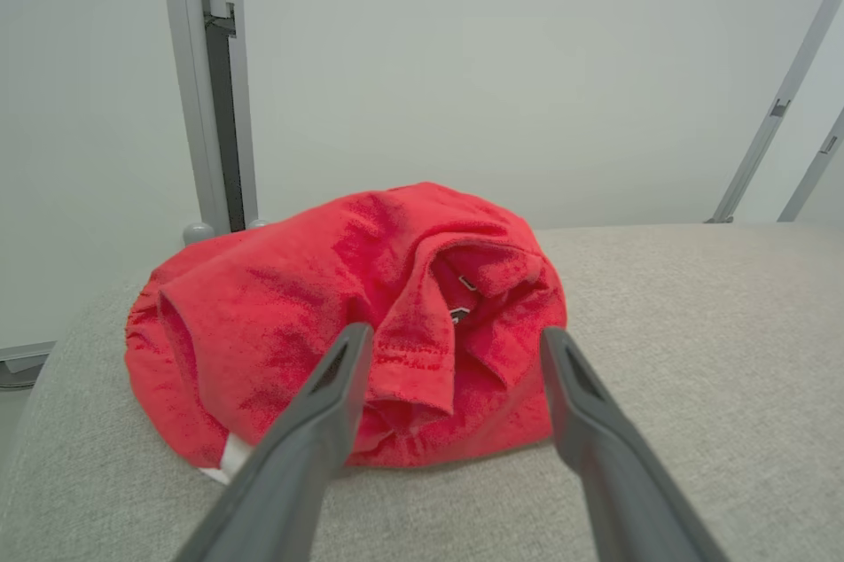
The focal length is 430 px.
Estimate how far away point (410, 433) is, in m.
0.164
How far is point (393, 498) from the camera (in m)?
0.173
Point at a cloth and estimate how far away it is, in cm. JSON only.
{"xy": [413, 260], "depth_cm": 13.9}
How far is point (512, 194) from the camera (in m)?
0.760
